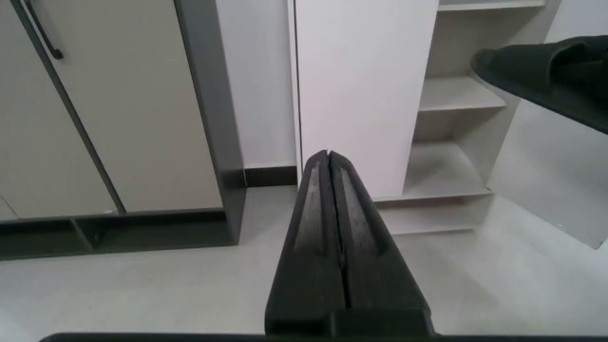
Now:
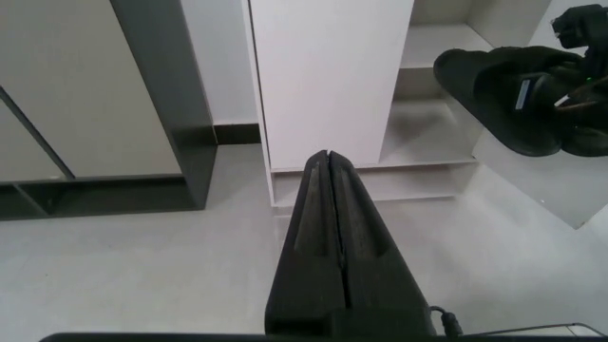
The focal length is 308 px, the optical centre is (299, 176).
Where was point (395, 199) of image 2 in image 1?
[418, 232]
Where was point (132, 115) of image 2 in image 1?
[188, 153]
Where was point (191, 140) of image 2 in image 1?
[231, 178]
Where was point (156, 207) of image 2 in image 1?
[194, 242]
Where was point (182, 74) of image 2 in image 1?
[227, 121]
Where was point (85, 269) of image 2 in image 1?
[127, 301]
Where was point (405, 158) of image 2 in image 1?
[425, 191]
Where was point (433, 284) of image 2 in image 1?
[464, 312]
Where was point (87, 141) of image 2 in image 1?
[144, 177]
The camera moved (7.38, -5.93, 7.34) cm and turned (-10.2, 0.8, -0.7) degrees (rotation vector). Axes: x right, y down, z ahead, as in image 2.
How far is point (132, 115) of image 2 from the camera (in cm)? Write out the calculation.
In image 1: (188, 153)
Lens distortion: small
Corrected for the turn = (188, 153) rotated by (10.2, -0.8, 0.7) degrees = (180, 95)
Parallax in x = 180 - 132 = 48 px
Pixels from centre = 180 - 299 = -119 px
Depth = (focal length × move right - pixels from centre × move ahead) / parallax = (308 × 7.38 - (-119) × 7.34) / 48 = (2273.04 - (-873.46)) / 48 = 3146.5 / 48 = 65.6 cm
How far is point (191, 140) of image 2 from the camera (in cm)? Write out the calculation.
In image 1: (231, 178)
Lens distortion: small
Corrected for the turn = (231, 178) rotated by (10.2, -0.8, 0.7) degrees = (226, 122)
Parallax in x = 226 - 191 = 35 px
Pixels from centre = 226 - 299 = -73 px
Depth = (focal length × move right - pixels from centre × move ahead) / parallax = (308 × 7.38 - (-73) × 7.34) / 35 = (2273.04 - (-535.82)) / 35 = 2808.86 / 35 = 80.3 cm
